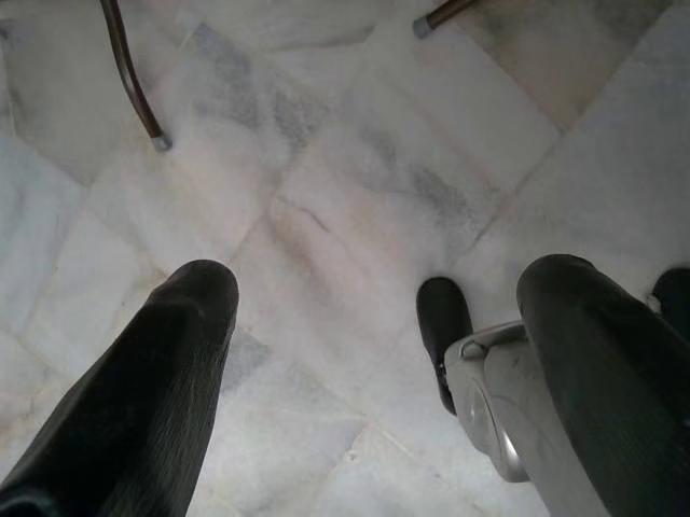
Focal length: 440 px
[request] Depth to the spot at (443, 32), please. (Unit: cm) Number only.
[reply] 58.2
[request] What's the z-distance of the spot at (21, 332) from the camera? (Unit: cm) Number only.
[reply] 68.3
[request] Determine whether the spot at (564, 382) is located at a distance greater than 5 cm from the camera.
[reply] yes
